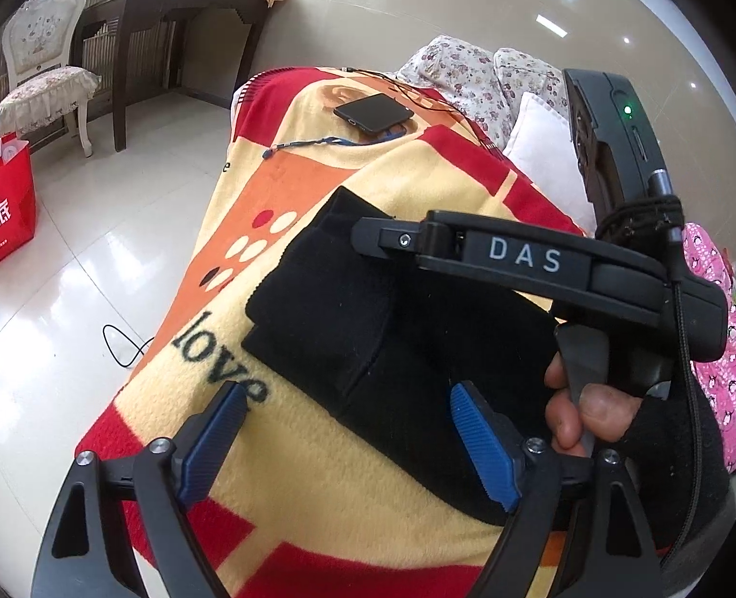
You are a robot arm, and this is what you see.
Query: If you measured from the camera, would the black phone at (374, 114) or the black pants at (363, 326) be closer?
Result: black pants
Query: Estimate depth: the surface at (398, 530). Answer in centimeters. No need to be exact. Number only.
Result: 10
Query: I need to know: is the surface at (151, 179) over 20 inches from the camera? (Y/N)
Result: Y.
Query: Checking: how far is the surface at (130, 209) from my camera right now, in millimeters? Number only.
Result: 733
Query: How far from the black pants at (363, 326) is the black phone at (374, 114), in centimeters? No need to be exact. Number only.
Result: 41
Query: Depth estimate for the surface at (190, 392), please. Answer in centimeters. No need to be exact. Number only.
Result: 10
